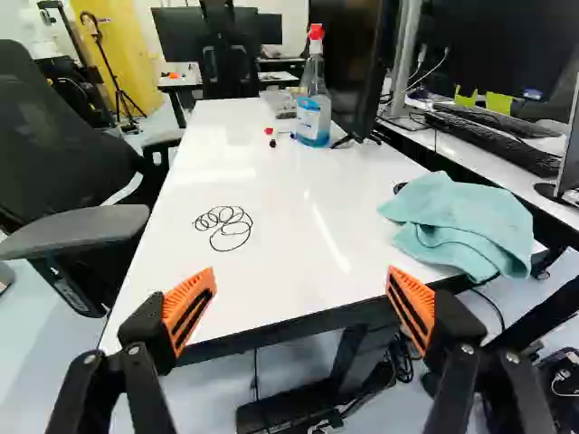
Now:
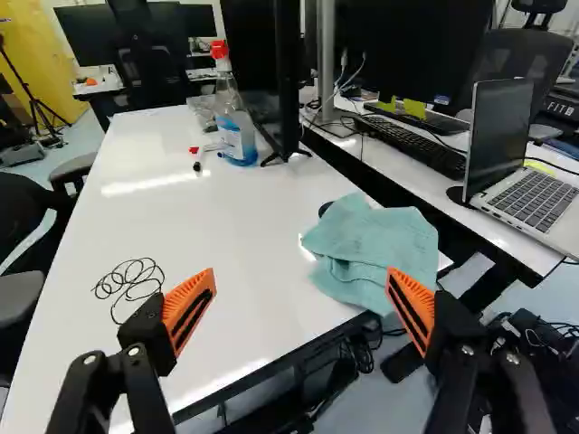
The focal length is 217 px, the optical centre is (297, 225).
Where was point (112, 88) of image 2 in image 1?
[191, 82]
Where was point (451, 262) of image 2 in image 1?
[545, 248]
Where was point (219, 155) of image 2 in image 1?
[291, 136]
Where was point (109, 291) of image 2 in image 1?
[207, 226]
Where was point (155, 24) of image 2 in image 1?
[240, 24]
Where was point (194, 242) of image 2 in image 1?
[277, 200]
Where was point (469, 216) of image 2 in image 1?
[560, 210]
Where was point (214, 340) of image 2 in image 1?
[303, 275]
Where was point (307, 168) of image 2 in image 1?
[377, 154]
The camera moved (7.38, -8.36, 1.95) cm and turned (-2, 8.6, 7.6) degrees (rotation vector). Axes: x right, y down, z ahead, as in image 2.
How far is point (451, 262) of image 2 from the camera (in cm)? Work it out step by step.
Same point in image 1: (545, 248)
Lens distortion: too large to triangulate
Estimated depth ≈ 35.2 cm
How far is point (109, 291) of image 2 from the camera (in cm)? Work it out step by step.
Same point in image 1: (207, 226)
Lens distortion: small
Corrected for the turn = (207, 226) rotated by (2, -8.6, -7.6) degrees = (167, 233)
Parallax in x = 167 − 109 = 58 px
Pixels from centre = 167 − 297 = -130 px
Depth = (focal length × move right − pixels from centre × move ahead) / parallax = (217 × 7.38 − (-130) × 1.95) / 58 = (1601.46 − (-253.5)) / 58 = 1854.96 / 58 = 32.0 cm
